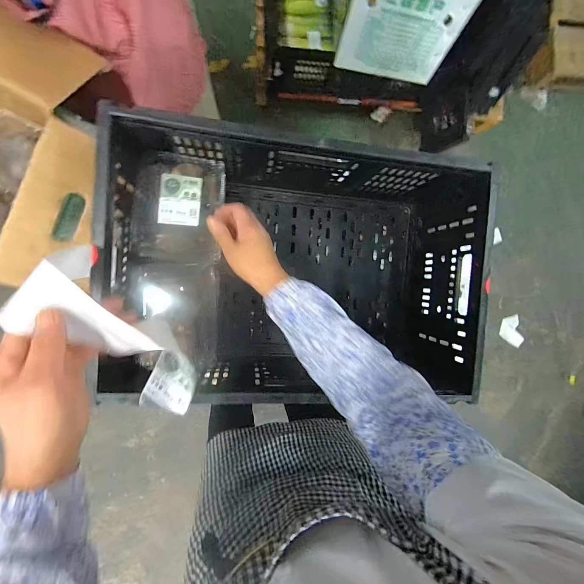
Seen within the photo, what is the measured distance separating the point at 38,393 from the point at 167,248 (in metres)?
0.30

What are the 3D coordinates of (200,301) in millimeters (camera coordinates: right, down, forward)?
(-155, 17, 486)

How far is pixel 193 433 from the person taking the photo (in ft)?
3.94

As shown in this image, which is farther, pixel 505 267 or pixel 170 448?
pixel 505 267

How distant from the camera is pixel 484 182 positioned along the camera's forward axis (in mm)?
480

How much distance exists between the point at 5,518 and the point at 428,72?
44.90 inches

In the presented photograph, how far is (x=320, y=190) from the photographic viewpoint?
661 millimetres

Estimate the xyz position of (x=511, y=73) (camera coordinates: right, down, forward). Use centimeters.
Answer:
(72.2, -72.0, 94.9)

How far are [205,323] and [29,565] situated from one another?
320mm

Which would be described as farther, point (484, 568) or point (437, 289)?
point (437, 289)

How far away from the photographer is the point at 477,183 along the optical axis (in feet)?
1.66

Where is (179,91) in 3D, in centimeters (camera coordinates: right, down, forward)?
(-23.9, -42.7, 61.4)

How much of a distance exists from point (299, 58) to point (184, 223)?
2.549 ft

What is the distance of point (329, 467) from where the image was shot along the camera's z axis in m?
0.53

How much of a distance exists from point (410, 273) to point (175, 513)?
1.32m

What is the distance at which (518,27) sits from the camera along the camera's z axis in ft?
2.64

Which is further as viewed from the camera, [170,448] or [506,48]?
[170,448]

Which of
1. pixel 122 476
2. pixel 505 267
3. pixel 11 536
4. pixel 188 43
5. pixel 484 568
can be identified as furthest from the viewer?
pixel 505 267

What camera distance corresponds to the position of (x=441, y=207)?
0.60 m

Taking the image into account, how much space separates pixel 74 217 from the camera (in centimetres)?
52.3

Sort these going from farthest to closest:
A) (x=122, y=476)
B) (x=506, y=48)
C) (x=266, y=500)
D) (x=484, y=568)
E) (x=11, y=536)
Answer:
(x=122, y=476) > (x=506, y=48) > (x=266, y=500) > (x=11, y=536) > (x=484, y=568)

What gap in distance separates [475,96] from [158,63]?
973mm

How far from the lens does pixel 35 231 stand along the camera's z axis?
470mm
